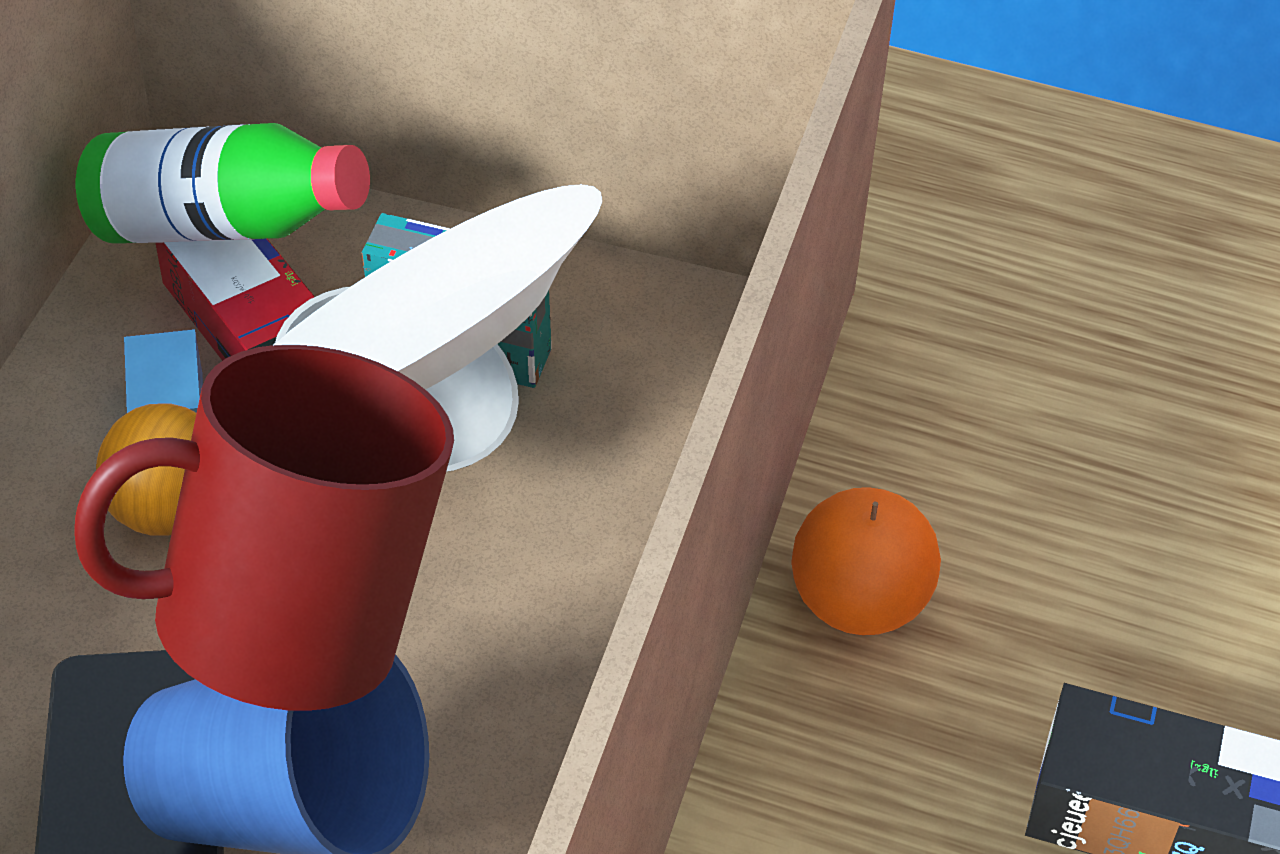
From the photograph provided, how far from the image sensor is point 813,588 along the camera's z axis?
101.0 cm

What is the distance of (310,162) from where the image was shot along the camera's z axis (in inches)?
41.85

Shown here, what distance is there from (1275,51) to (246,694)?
6.574 feet

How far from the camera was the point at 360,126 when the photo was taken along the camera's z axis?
3.897ft

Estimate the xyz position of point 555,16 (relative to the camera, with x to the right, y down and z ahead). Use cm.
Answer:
(-4.0, -19.7, 109.4)

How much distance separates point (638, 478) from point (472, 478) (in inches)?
3.12

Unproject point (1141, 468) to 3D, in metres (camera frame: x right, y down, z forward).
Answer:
(0.243, 0.020, 1.110)

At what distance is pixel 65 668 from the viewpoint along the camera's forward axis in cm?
96.0

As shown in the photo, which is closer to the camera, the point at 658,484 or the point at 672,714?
the point at 672,714

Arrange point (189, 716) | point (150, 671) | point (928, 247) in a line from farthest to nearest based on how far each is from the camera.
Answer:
point (928, 247)
point (150, 671)
point (189, 716)

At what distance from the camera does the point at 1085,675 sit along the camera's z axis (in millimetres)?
1028

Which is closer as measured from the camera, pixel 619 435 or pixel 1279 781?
pixel 1279 781

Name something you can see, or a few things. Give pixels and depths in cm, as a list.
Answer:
- bottle (213, 183): 106.9 cm
- plate (456, 288): 102.3 cm

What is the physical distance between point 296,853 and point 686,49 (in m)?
0.44

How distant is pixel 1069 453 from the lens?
3.657ft

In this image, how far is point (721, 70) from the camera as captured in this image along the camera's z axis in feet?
3.57

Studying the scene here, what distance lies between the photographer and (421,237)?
3.577 ft

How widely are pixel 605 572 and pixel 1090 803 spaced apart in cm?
27.5
